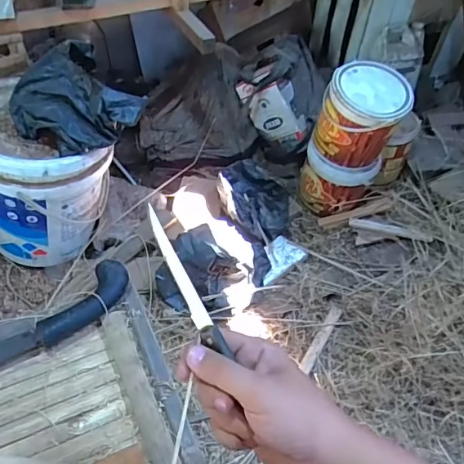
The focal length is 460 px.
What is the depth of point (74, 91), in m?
0.797
